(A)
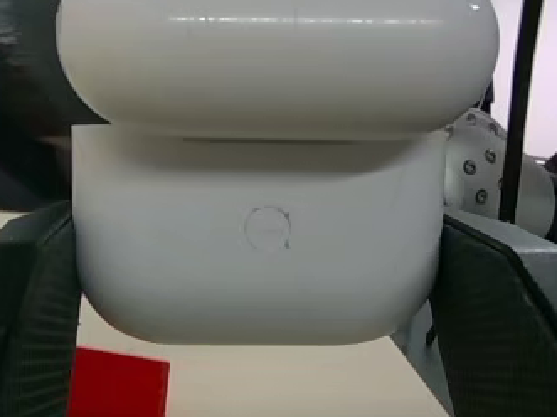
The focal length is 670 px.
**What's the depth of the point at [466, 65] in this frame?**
About 7.7cm

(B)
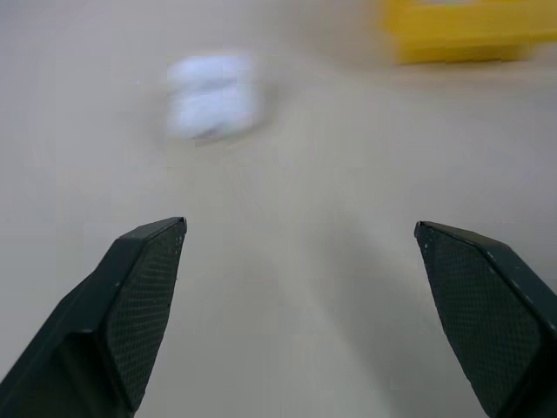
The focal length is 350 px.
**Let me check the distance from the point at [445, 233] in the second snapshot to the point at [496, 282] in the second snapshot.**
About 2.2cm

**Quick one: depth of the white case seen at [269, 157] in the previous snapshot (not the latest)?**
About 8.6cm

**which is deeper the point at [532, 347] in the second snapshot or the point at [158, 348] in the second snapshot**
The point at [158, 348] in the second snapshot

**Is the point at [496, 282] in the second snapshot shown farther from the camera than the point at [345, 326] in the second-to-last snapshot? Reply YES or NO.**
NO

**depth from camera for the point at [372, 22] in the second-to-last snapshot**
About 7.4cm

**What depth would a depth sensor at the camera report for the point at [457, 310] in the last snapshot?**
About 7.9cm

